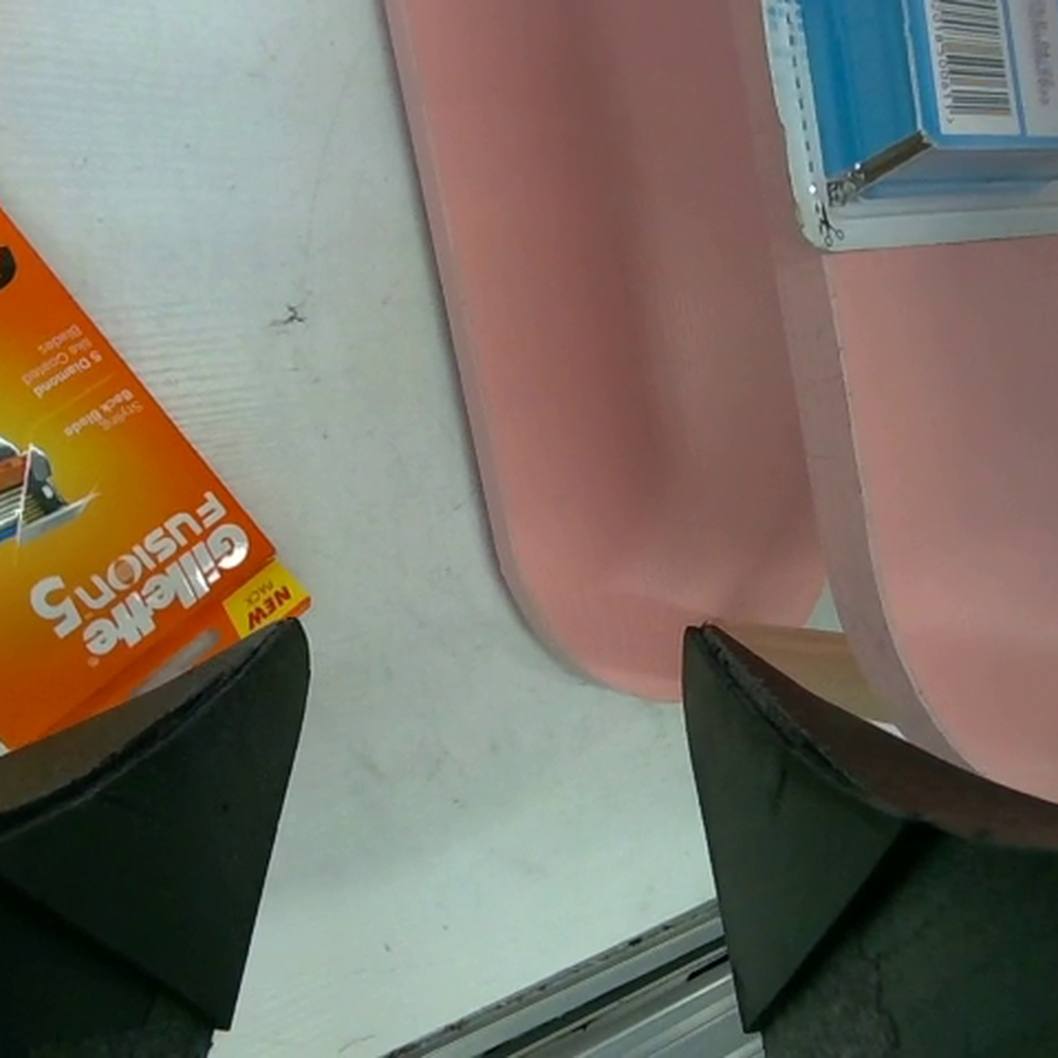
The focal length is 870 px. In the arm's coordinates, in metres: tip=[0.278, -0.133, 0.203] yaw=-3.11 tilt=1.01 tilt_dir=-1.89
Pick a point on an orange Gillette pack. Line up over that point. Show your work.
Orange Gillette pack: pixel (29, 523)
Where the gripper would land: (281, 603)
Offset right in the image ≈ -0.076 m
Offset up in the image ≈ 0.024 m
Image right, in the arm's axes = (cos(yaw), sin(yaw)) = (cos(-3.11), sin(-3.11)) = (-1.000, -0.032)
Image up, in the arm's axes = (-sin(yaw), cos(yaw)) = (0.032, -1.000)
Move = offset right × image right + offset up × image up = -0.076 × (-1.000, -0.032) + 0.024 × (0.032, -1.000) = (0.077, -0.022) m
Goal = tip + move = (0.278, -0.133) + (0.077, -0.022) = (0.355, -0.155) m
Distance to move = √(0.077² + (-0.022)²) = 0.080 m
Lined up already (within 0.02 m)? 0.080 ≥ 0.02, so no
